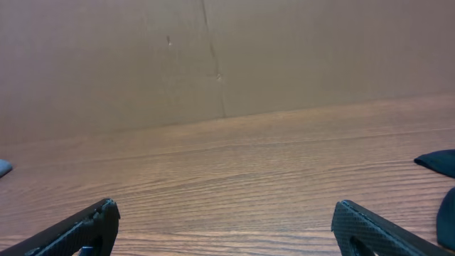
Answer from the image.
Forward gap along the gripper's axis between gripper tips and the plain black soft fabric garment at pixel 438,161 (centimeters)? Around 21.4 centimeters.
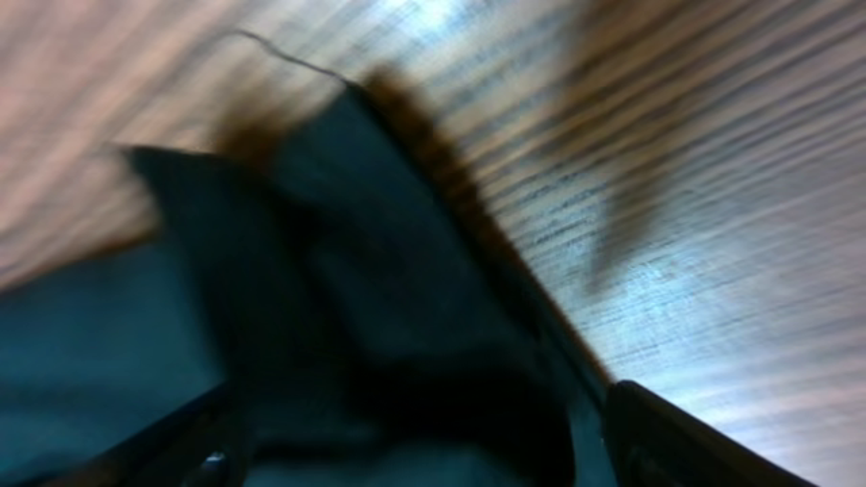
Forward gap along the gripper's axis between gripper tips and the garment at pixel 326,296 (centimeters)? Around 2.5 centimeters.
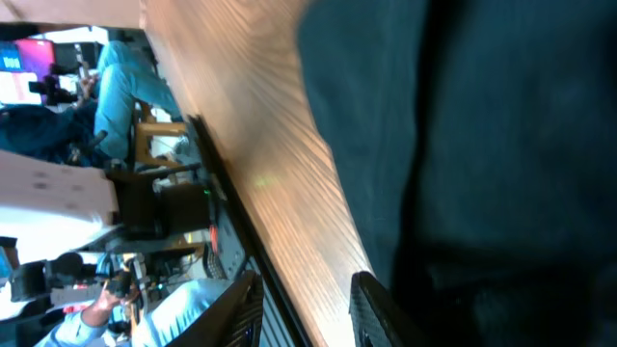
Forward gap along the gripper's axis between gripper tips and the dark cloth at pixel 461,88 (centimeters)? Around 10.3 centimeters.
